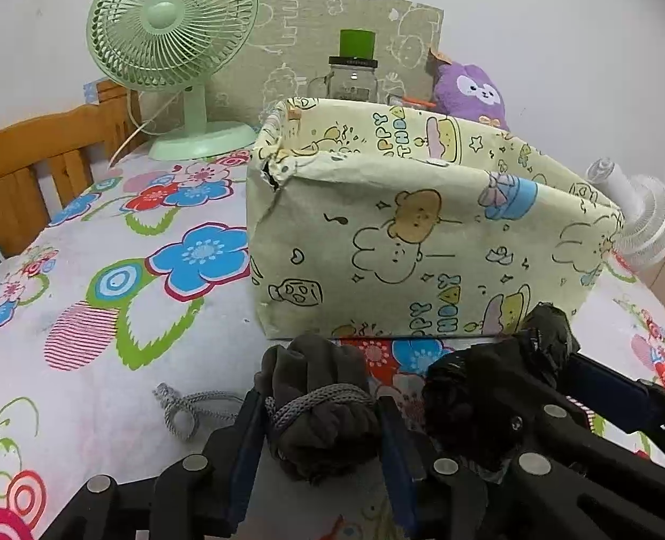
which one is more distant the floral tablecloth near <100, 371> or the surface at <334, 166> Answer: The floral tablecloth near <100, 371>
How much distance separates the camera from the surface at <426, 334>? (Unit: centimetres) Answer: 16.8 cm
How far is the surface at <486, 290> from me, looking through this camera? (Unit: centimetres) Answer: 14.9 cm
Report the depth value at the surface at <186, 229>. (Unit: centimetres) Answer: 25.5 cm
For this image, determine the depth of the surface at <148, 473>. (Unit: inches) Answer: 4.0 in
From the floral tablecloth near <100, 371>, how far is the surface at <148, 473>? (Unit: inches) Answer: 2.7 in
